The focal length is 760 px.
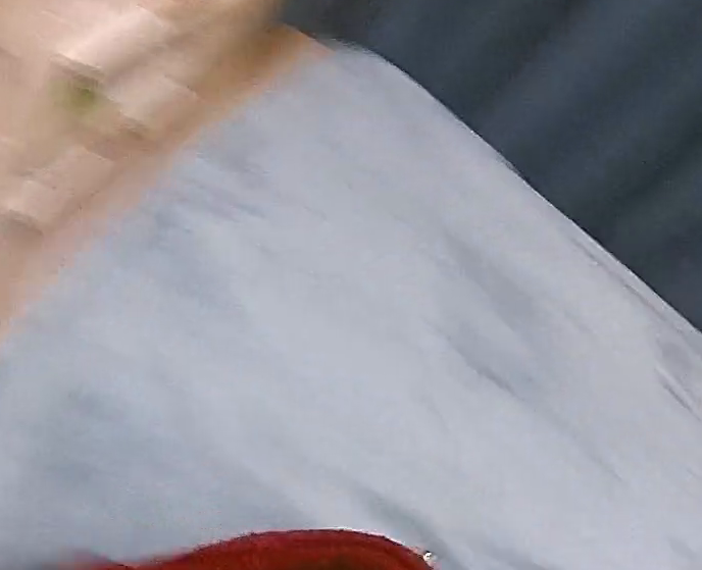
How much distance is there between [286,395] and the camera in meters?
0.66

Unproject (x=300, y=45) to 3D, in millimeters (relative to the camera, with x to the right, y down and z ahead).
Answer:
(-84, -378, 1152)

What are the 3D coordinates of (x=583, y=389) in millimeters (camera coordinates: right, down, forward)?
(292, 127, 923)

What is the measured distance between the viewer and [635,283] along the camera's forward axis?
3.918 ft

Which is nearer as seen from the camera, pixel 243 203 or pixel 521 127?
pixel 243 203

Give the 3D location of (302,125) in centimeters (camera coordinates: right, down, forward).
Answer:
(-6.2, -20.0, 93.7)

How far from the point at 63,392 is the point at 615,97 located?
868mm

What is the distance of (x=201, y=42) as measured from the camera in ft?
3.85

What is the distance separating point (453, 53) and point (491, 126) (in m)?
0.13

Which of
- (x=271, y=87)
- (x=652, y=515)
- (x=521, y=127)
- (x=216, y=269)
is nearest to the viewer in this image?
(x=216, y=269)

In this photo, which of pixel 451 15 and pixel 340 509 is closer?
pixel 340 509

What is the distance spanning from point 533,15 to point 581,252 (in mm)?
375

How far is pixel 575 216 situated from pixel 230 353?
0.73 m

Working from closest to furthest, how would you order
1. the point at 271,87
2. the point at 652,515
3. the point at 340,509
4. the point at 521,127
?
the point at 340,509 → the point at 652,515 → the point at 271,87 → the point at 521,127

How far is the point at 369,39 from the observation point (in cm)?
111.6

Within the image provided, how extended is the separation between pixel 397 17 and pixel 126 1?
0.42m

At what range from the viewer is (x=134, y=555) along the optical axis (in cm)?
48.2

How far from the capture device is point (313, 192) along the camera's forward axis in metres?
0.87

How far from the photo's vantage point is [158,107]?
3.830 feet

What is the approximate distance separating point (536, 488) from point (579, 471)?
0.09 m

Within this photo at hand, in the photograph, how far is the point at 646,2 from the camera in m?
0.96

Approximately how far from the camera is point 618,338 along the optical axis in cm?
106.0

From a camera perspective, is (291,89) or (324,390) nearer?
(324,390)
